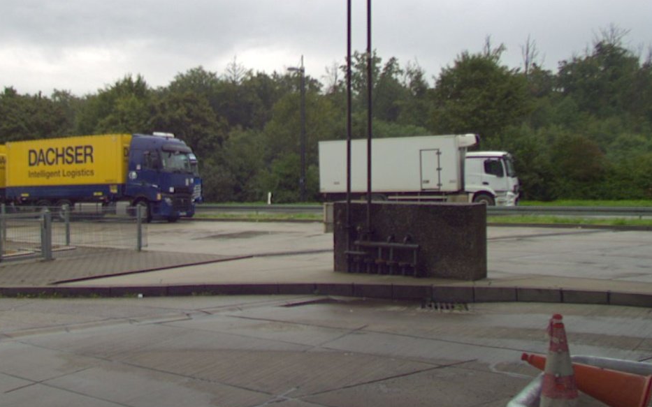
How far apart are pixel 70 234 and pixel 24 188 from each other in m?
23.0

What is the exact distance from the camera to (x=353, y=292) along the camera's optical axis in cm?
965

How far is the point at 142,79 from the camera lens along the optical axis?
181ft

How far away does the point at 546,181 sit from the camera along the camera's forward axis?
44.9 meters

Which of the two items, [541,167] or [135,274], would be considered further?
[541,167]

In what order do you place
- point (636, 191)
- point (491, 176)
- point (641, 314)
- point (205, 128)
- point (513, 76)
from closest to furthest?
point (641, 314) → point (491, 176) → point (636, 191) → point (513, 76) → point (205, 128)

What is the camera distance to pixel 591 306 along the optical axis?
9.04 metres

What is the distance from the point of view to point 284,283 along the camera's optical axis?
383 inches

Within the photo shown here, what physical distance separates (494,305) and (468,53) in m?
39.8

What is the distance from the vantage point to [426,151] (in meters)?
37.5

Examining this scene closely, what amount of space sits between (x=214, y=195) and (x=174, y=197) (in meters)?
20.1

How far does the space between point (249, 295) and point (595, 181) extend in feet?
127

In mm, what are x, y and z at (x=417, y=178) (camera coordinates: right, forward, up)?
(4626, 37828, 1280)

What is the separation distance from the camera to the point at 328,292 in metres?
9.68

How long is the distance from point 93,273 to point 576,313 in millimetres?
6757

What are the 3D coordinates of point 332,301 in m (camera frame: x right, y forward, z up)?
(0.07, 9.79, -1.30)

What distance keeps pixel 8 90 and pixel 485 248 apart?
198 ft

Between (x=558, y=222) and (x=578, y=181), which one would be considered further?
(x=578, y=181)

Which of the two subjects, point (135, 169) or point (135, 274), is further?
point (135, 169)

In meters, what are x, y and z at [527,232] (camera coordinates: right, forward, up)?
(6.16, 23.40, -0.87)

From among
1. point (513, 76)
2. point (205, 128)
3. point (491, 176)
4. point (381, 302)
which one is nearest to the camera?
point (381, 302)

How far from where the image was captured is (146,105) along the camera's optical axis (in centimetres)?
5401

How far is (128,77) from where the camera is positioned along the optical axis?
56.1 metres
